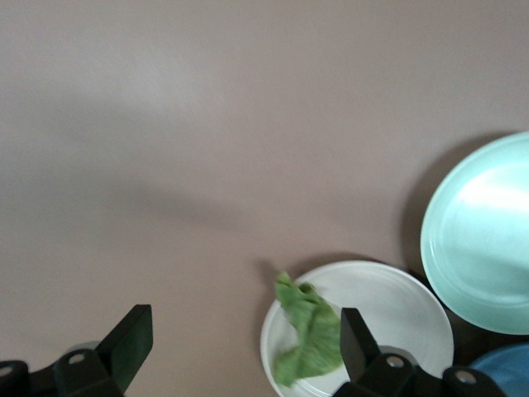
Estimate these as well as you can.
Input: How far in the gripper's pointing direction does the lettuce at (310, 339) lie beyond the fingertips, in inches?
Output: 6.9in.
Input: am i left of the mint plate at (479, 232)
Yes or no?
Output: Yes.
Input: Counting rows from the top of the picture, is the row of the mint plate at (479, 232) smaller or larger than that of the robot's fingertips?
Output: Smaller.
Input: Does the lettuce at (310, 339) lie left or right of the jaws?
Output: Right.
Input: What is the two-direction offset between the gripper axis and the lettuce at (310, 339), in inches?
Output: 2.2in to the right, 4.1in down.
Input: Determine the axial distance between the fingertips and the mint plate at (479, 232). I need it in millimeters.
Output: 159mm.
